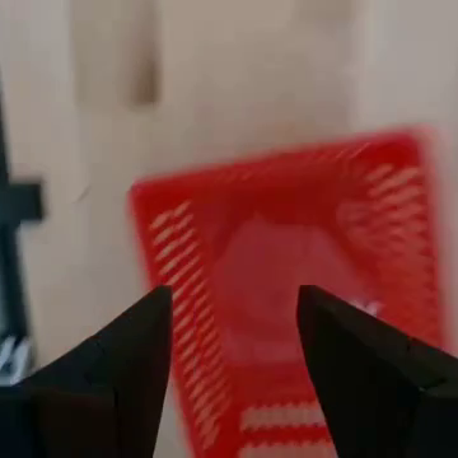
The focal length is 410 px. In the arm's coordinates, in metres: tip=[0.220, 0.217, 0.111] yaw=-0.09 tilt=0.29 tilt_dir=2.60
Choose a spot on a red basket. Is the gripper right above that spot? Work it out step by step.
Red basket: at (311, 215)
Spot straight below the gripper: (270, 219)
Offset right in the picture ≈ 0.020 m
Offset up in the picture ≈ 0.003 m
Picture right, in the arm's axes = (cos(yaw), sin(yaw)) = (cos(-0.09), sin(-0.09)) = (0.996, -0.090)
Picture up, in the arm's axes = (-sin(yaw), cos(yaw)) = (0.090, 0.996)
Move = offset right × picture right + offset up × picture up = 0.020 × (0.996, -0.090) + 0.003 × (0.090, 0.996) = (0.020, 0.001) m
Goal = tip + move = (0.220, 0.217) + (0.020, 0.001) = (0.240, 0.218) m
Distance to move = √(0.020² + 0.001²) = 0.02002 m
Lined up (within 0.02 m)? 0.02002 ≥ 0.02, so no
